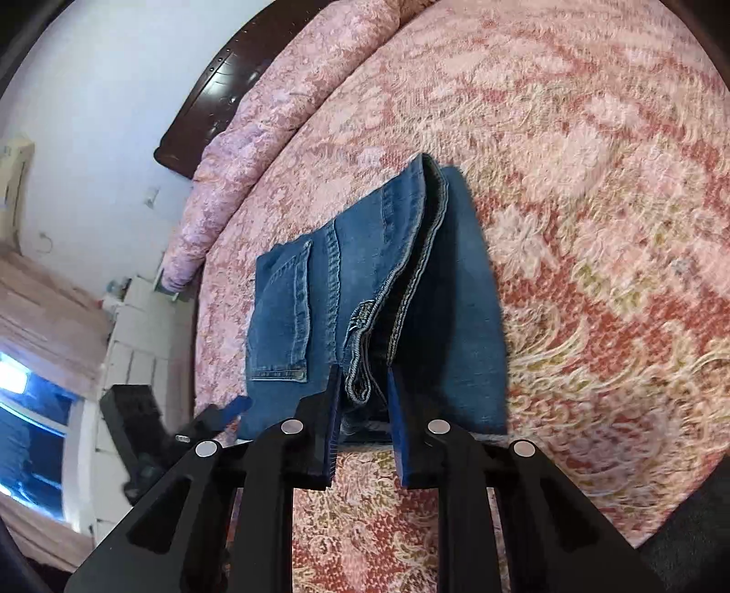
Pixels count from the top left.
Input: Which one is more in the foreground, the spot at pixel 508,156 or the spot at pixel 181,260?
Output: the spot at pixel 508,156
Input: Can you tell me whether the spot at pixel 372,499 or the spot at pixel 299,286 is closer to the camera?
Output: the spot at pixel 372,499
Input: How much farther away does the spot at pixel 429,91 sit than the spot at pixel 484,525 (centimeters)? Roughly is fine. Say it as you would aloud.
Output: twenty-five centimetres
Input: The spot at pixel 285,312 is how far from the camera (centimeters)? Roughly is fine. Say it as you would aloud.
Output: twenty-seven centimetres
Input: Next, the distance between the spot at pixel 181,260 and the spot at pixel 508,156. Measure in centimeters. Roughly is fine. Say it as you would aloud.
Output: one hundred four centimetres
